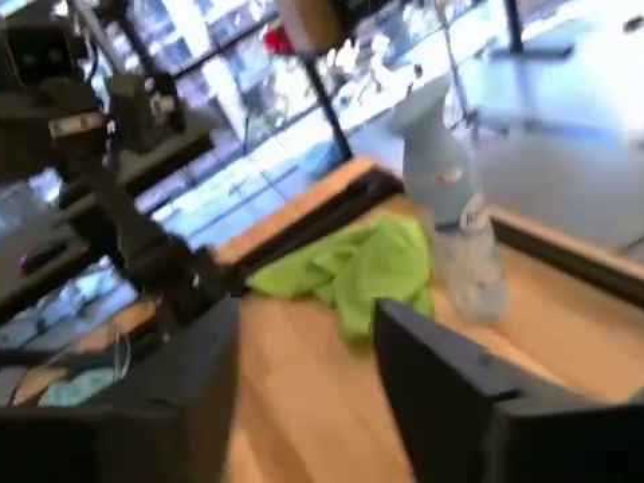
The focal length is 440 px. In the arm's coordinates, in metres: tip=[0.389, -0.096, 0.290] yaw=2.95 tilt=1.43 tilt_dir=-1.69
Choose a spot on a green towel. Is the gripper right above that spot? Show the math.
Green towel: pixel (362, 266)
Where the gripper would land: below the image
Offset right in the image ≈ -0.010 m
Offset up in the image ≈ 0.371 m
Image right, in the arm's axes = (cos(yaw), sin(yaw)) = (cos(2.95), sin(2.95)) = (-0.982, 0.190)
Image up, in the arm's axes = (-sin(yaw), cos(yaw)) = (-0.190, -0.982)
Move = offset right × image right + offset up × image up = -0.010 × (-0.982, 0.190) + 0.371 × (-0.190, -0.982) = (-0.061, -0.366) m
New position = tip + move = (0.389, -0.096) + (-0.061, -0.366) = (0.328, -0.462) m
Length of the move = √((-0.061)² + (-0.366)²) = 0.371 m
Lined up (within 0.02 m)? 0.371 ≥ 0.02, so no
